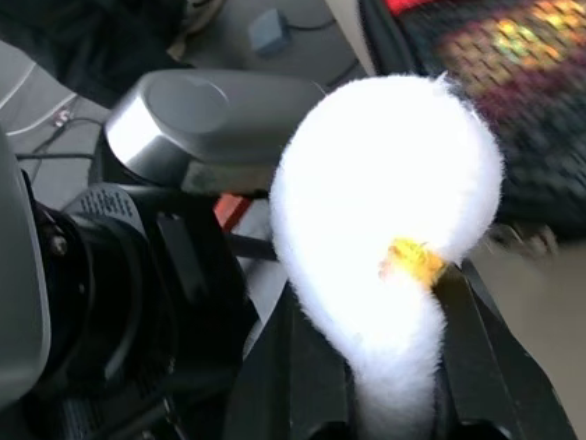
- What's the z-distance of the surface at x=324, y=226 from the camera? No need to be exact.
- 7 cm.
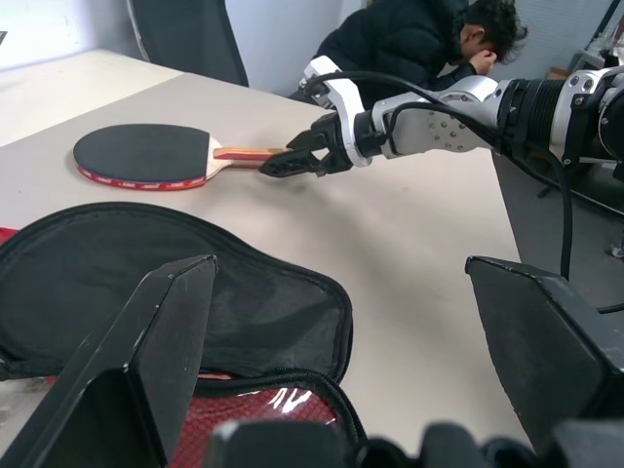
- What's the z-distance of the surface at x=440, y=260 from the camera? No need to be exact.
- 38 cm.
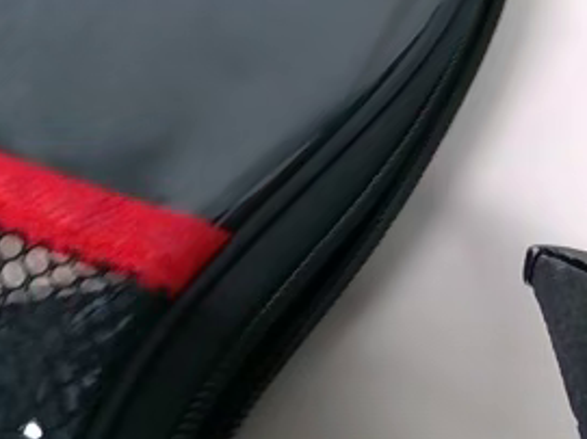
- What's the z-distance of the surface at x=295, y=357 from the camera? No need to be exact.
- 13 cm.
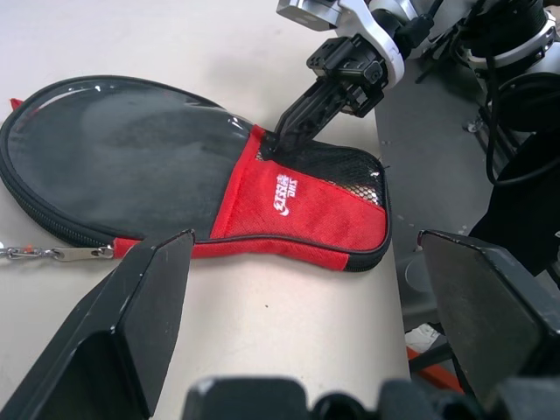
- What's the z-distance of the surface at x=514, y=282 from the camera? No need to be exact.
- 7 cm.
